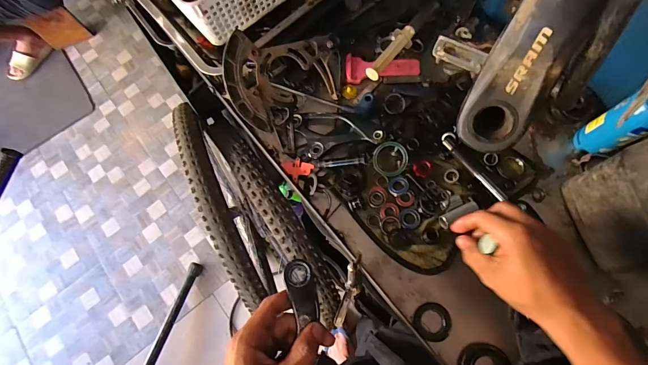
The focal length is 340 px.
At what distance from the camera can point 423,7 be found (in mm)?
579

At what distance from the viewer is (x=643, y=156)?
0.346m

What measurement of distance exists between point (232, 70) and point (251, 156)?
11.86 inches

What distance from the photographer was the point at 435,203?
1.642ft

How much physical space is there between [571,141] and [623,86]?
91mm

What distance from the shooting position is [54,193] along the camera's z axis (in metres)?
1.494

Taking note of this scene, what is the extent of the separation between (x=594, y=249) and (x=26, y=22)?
6.923ft

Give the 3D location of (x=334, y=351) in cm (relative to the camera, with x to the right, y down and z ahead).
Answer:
(3.6, 57.5, 116.9)

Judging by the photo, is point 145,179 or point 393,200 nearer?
point 393,200

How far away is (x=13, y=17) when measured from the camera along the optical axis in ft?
4.805

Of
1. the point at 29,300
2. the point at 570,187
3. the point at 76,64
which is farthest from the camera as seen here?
the point at 76,64

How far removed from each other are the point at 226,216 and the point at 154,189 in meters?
0.902

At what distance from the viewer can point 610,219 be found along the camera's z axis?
403 mm

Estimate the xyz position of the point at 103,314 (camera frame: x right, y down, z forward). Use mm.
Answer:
(-860, 513, 1337)

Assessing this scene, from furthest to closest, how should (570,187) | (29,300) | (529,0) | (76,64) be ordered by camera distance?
(76,64)
(29,300)
(570,187)
(529,0)

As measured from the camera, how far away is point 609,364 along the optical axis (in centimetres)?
28.6

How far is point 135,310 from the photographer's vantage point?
4.336ft

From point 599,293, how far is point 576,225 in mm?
90

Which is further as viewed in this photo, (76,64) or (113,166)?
(76,64)

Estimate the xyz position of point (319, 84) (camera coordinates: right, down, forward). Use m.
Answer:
(-0.007, -0.164, 0.574)

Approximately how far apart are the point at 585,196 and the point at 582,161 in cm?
7.6

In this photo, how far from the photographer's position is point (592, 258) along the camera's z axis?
1.511ft

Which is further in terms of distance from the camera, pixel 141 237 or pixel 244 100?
pixel 141 237
